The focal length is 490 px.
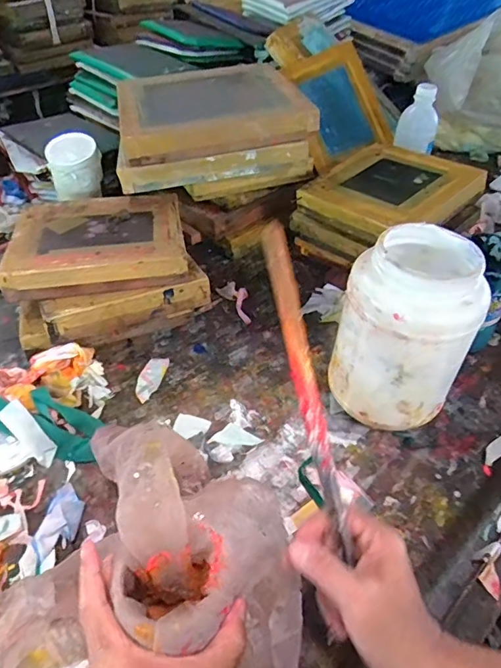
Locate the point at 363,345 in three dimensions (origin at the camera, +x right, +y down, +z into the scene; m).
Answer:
(0.133, 0.014, 0.573)

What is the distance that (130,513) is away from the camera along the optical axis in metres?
0.40

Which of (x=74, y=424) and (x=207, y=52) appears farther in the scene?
(x=207, y=52)

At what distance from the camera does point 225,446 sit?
0.65 m

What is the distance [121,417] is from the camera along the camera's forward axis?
2.207ft

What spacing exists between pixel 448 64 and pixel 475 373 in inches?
30.18

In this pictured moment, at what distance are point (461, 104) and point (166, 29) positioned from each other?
692 millimetres

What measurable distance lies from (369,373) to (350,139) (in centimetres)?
64.9

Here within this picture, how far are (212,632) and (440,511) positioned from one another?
341 millimetres

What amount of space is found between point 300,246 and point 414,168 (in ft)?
0.76

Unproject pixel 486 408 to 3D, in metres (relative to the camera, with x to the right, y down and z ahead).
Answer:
(0.340, 0.107, 0.699)

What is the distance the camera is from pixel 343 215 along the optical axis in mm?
799

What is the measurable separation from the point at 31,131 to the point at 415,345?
96.0 cm

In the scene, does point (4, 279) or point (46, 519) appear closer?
point (46, 519)

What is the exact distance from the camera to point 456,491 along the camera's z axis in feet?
1.99

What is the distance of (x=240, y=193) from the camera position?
2.913ft

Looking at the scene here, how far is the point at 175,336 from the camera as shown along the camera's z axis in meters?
0.79

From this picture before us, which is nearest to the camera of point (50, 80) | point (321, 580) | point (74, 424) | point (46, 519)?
point (321, 580)

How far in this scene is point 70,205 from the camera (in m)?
0.82

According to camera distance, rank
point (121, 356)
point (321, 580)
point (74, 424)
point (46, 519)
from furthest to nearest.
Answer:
point (121, 356)
point (74, 424)
point (46, 519)
point (321, 580)

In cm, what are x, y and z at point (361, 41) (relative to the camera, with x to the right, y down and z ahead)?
(29.6, -78.2, 129.6)

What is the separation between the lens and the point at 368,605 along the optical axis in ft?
1.16

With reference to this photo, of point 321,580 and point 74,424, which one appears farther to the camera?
point 74,424
